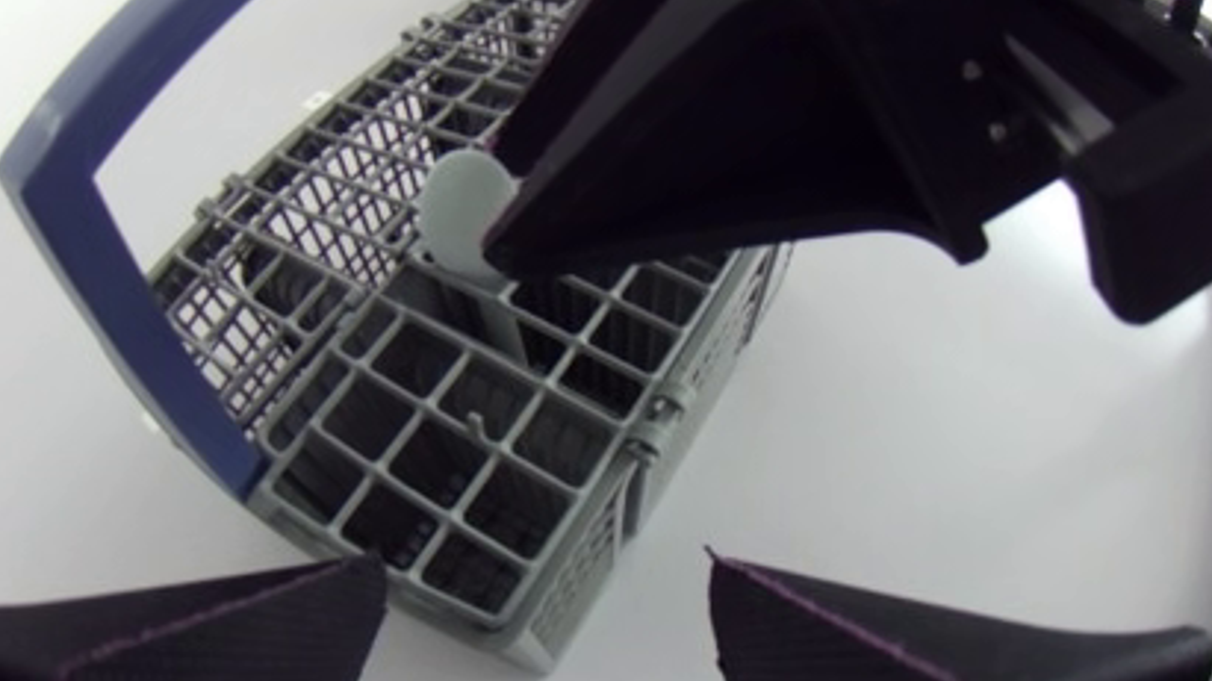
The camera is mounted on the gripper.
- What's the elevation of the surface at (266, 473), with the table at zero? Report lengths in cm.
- It's 12.4 centimeters up.
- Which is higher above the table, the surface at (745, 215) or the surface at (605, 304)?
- It's the surface at (745, 215).
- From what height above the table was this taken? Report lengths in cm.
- The camera is at 24.4 centimeters.
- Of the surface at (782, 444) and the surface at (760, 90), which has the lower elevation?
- The surface at (782, 444) is lower.
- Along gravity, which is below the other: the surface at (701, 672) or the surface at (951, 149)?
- It's the surface at (701, 672).
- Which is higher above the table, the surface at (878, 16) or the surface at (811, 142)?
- The surface at (878, 16) is higher.
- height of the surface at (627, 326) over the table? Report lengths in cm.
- It's 11.9 centimeters up.
